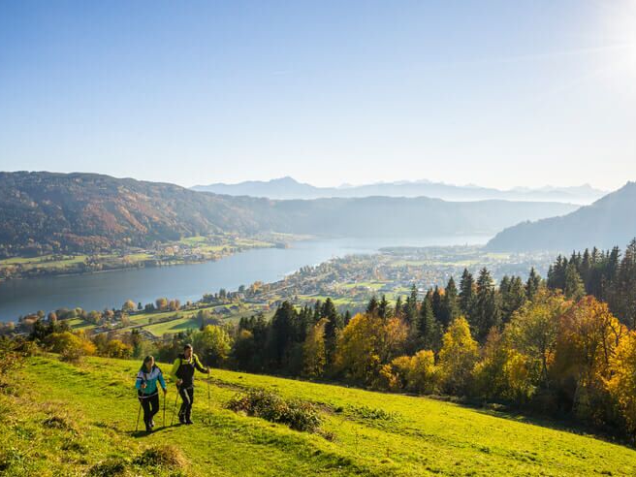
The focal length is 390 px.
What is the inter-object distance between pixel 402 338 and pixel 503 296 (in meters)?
24.1

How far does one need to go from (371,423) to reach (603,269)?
7397cm

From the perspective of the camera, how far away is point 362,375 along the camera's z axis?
52.0 m

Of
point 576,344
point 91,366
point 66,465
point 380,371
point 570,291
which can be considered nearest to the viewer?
point 66,465

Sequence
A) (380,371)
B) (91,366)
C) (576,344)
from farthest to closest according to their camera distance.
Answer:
(380,371)
(576,344)
(91,366)

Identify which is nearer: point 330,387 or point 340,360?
point 330,387

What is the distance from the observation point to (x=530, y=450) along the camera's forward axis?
17.2 meters

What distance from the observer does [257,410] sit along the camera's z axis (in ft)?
58.4

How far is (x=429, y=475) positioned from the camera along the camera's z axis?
1212cm

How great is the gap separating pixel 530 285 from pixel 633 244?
76.8 ft

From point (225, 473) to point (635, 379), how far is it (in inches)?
1086

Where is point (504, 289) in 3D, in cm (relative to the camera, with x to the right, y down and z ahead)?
(3543, 969, 7114)

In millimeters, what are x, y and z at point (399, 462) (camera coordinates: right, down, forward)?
(2814, 7557, 12962)

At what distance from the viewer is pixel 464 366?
1705 inches

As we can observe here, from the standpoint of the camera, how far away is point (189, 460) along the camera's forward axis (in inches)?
474

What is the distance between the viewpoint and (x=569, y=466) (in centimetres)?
1547

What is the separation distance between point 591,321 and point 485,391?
12604mm

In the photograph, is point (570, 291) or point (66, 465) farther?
point (570, 291)

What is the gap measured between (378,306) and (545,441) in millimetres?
44145

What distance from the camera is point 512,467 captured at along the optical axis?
1430cm

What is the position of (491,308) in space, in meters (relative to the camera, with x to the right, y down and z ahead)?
(28.25, 11.46, 61.31)

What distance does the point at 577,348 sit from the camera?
3383cm

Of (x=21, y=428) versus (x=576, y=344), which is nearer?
(x=21, y=428)
